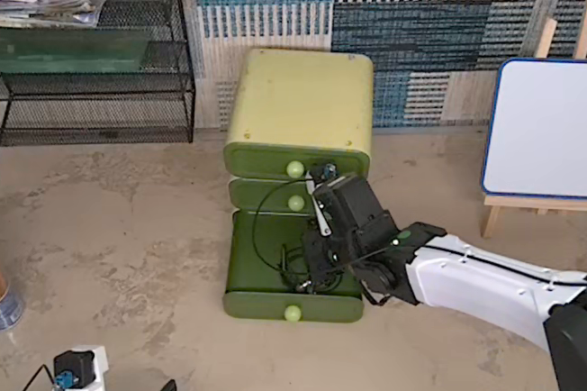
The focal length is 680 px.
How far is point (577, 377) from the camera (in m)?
0.529
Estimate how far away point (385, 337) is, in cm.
99.1
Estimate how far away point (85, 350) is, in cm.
66.1
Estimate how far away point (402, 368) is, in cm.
95.9
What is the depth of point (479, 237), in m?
1.085
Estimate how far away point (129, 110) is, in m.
1.213
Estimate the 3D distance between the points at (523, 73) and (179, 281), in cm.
58.6
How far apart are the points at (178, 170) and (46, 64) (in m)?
0.303
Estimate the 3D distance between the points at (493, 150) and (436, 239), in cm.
35.2
